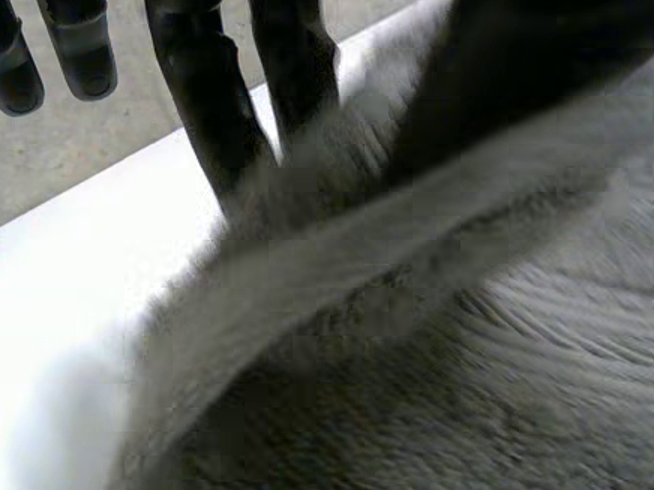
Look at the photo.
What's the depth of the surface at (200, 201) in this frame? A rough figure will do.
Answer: 37 centimeters
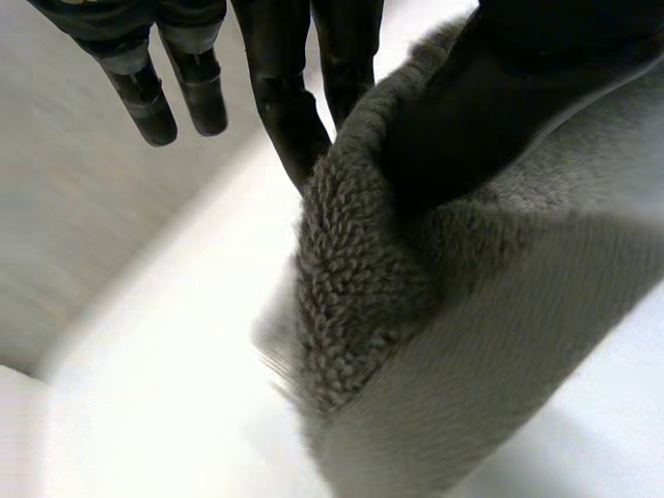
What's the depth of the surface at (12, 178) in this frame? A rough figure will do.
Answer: 52 centimeters
